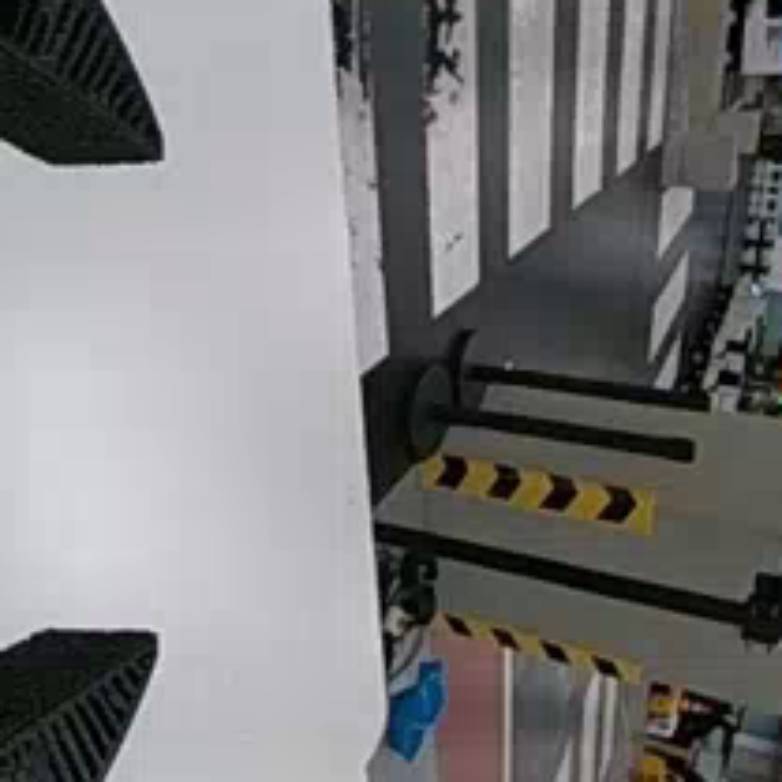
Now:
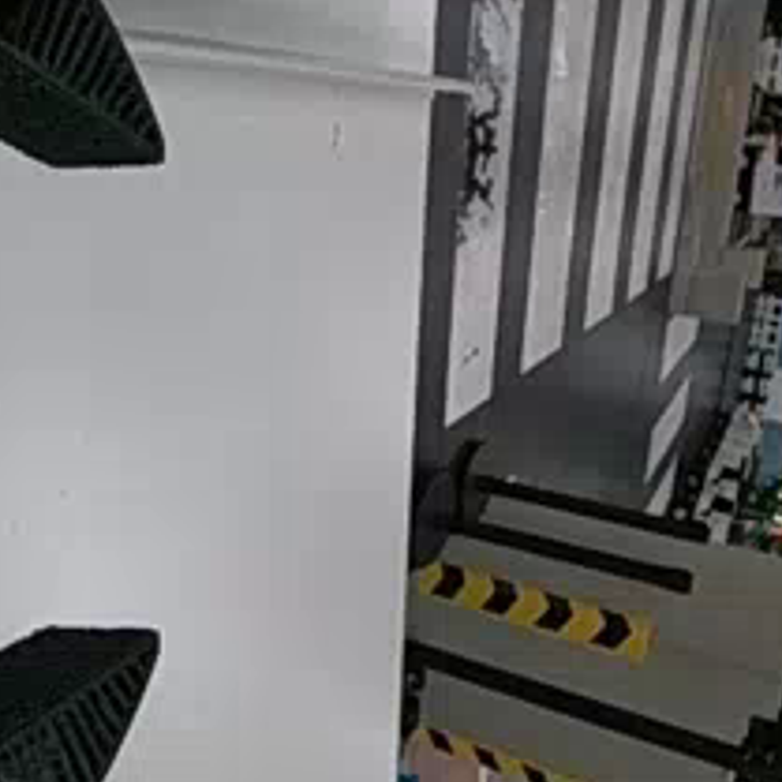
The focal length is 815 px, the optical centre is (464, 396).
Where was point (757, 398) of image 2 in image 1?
[759, 268]
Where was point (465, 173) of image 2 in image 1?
[428, 45]
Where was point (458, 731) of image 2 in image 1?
[475, 615]
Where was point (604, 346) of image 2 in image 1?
[595, 224]
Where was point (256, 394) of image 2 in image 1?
[138, 245]
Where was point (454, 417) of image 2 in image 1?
[442, 306]
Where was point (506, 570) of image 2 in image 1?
[508, 456]
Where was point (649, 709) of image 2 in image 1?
[659, 577]
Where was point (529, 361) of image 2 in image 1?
[516, 244]
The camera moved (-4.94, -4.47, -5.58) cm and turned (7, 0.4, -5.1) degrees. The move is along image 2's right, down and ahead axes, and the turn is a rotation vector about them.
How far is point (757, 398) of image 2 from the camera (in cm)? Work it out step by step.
Match in image 1: (759, 268)
Lens distortion: small
With the camera's turn undone = (759, 268) rotated by (-7, -0.4, 5.1) degrees = (755, 395)
Disparity in y = 395 − 398 = -3 px, too small to triangulate
Estimated depth ≈ 1519.3 cm
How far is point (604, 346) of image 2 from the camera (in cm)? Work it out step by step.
Match in image 1: (595, 224)
Lens distortion: small
With the camera's turn undone = (595, 224) rotated by (-7, -0.4, 5.1) degrees = (597, 338)
Disparity in y = 338 − 346 = -8 px, too small to triangulate
Estimated depth ≈ 472.4 cm
